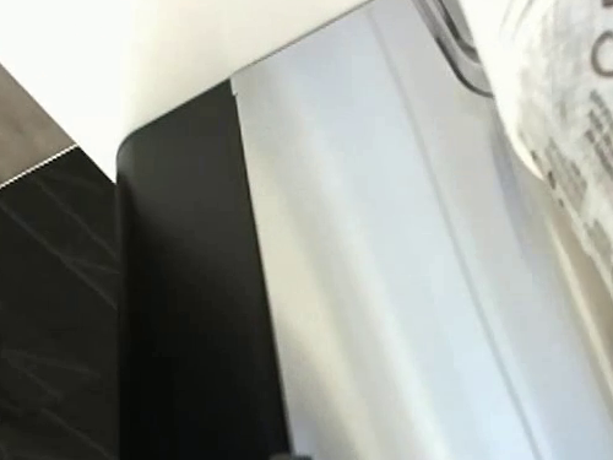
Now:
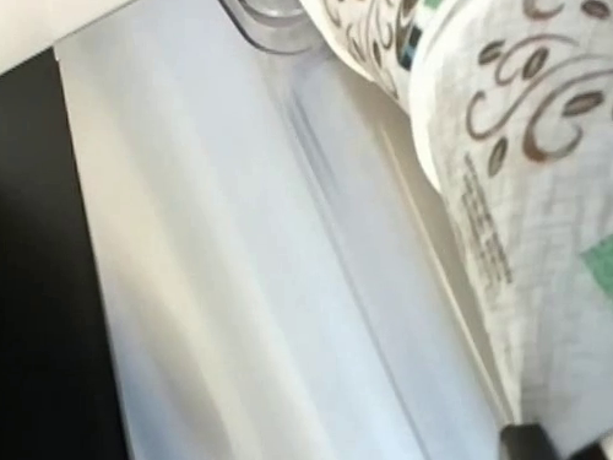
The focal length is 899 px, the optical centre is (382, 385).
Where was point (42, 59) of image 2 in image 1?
[217, 93]
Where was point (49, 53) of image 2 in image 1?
[225, 86]
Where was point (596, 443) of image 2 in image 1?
moved
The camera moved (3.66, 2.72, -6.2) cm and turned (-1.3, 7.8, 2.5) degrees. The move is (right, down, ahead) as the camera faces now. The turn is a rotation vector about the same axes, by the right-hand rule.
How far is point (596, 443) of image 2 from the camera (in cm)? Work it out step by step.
Match in image 1: it moved, so can't triangulate
Estimated depth ≈ 15.6 cm
